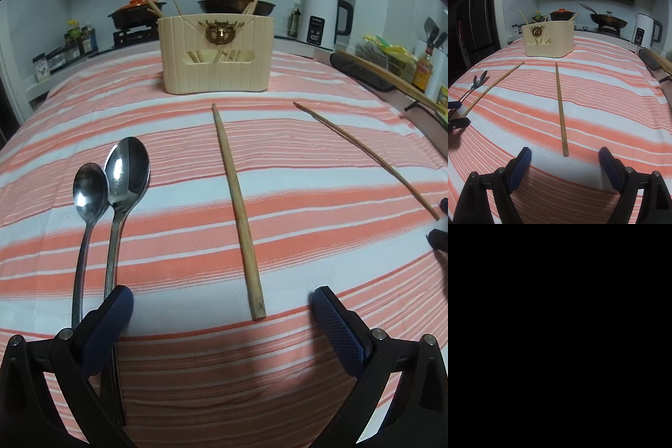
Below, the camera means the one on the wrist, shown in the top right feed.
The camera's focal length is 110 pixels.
**Distance between pixel (489, 50) and pixel (589, 42) please
(Unit: metres) Number only.**
0.991

**Which is closer: pixel (489, 50), pixel (589, 42)?**
pixel (589, 42)

**what depth is pixel (536, 100) at
(Unit: metres) Number only.**
0.173

**How far does the camera sit from pixel (561, 180) in metres? Number only.**
0.092

**Is it the case that pixel (581, 32) is closer to the camera than pixel (626, 43)? Reply YES or NO.**
NO

**Compute the depth of pixel (512, 79) in camera coordinates. (Unit: metres) Number only.**
0.229

